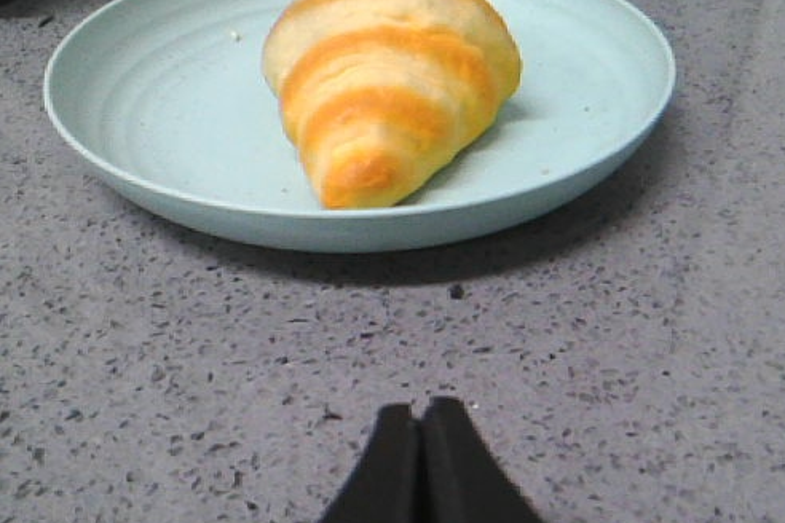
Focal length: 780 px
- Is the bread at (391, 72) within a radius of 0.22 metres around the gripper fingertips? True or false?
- true
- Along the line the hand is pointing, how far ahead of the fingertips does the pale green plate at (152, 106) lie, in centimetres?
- 18.1 centimetres
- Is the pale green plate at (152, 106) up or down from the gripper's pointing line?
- up
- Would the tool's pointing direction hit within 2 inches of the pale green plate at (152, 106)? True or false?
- false
